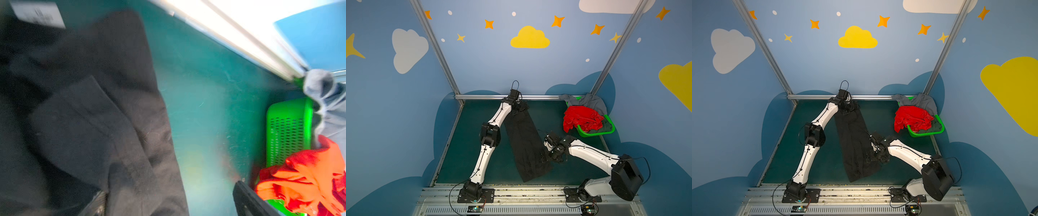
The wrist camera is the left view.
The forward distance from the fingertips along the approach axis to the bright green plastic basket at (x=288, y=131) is 19.1 cm.
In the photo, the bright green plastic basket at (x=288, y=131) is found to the right of the gripper.
